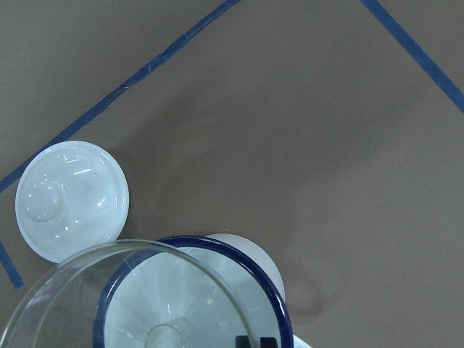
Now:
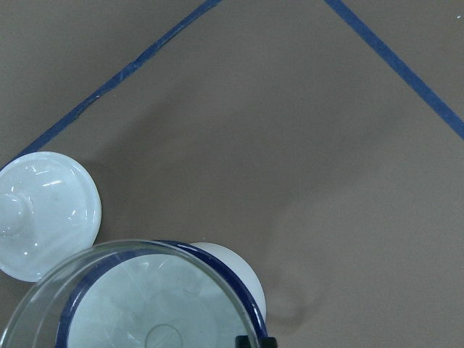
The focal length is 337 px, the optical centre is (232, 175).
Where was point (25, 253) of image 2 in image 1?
[57, 236]
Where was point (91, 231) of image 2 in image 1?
[120, 218]
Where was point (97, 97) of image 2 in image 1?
[126, 88]
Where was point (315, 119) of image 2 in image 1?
[340, 116]
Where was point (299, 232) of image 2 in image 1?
[321, 227]
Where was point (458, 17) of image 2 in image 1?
out of view
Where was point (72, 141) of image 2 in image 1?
[101, 131]
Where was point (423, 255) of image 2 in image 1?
[443, 255]
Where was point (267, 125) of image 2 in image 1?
[292, 120]
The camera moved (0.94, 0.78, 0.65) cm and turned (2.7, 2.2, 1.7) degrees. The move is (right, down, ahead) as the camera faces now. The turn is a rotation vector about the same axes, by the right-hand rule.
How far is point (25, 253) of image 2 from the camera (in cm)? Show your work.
Match in image 1: (57, 236)
Lens distortion: small
Without the rotation = (57, 236) rotated by (-2.7, -2.2, -1.7) degrees = (41, 260)
Disparity in x = 41 - 25 = 16 px
Pixels from centre = 41 - 232 = -191 px
Depth = (focal length * move right - pixels from centre * move ahead) / disparity = (337 * 0.94 - (-191) * 0.65) / 16 = (316.78 - (-124.15)) / 16 = 440.93 / 16 = 27.6 cm
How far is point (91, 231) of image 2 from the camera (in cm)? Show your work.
Match in image 1: (120, 218)
Lens distortion: small
Without the rotation = (120, 218) rotated by (-2.7, -2.2, -1.7) degrees = (106, 239)
Disparity in x = 106 - 91 = 15 px
Pixels from centre = 106 - 232 = -126 px
Depth = (focal length * move right - pixels from centre * move ahead) / disparity = (337 * 0.94 - (-126) * 0.65) / 15 = (316.78 - (-81.9)) / 15 = 398.68 / 15 = 26.6 cm
